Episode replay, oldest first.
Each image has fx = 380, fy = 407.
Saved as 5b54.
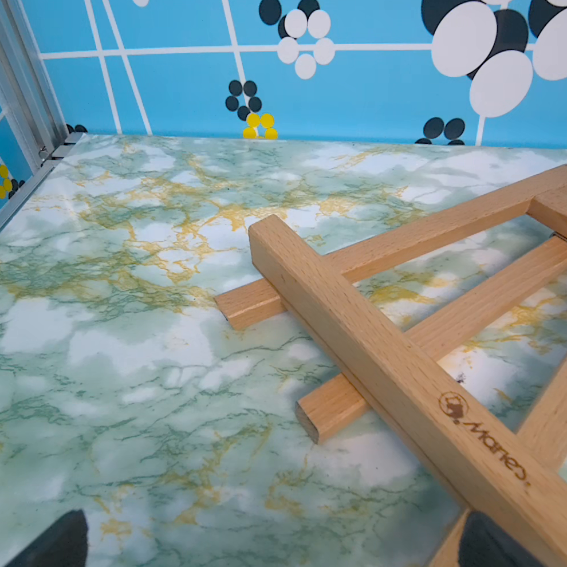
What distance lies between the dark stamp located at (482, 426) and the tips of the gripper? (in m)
0.096
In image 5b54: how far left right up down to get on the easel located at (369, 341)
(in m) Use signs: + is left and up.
[-0.046, 0.001]
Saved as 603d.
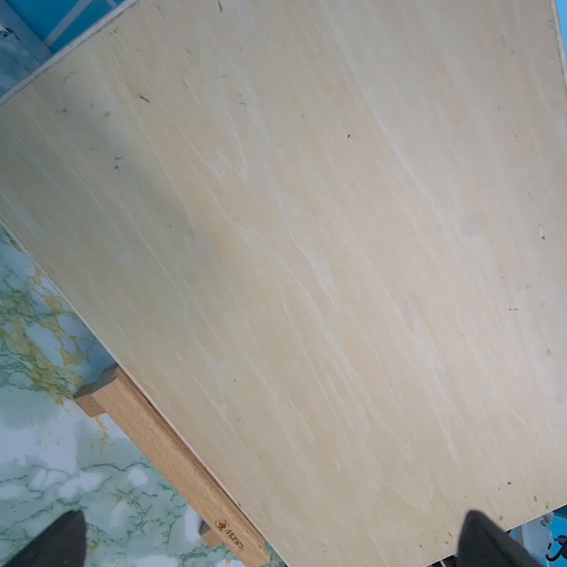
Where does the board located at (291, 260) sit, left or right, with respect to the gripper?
right
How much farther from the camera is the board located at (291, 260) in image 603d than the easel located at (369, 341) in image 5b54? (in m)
0.055
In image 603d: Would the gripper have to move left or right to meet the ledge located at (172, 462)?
left
